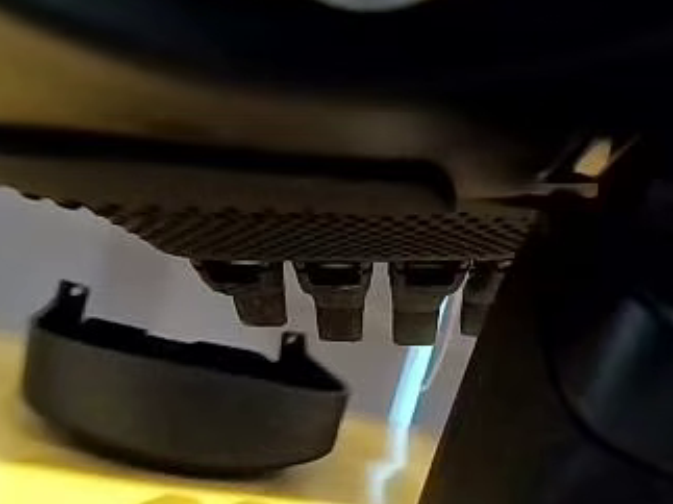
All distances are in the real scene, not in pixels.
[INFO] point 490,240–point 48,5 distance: 54 millimetres.
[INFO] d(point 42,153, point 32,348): 123 millimetres.
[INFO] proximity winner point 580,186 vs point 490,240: Point 580,186.
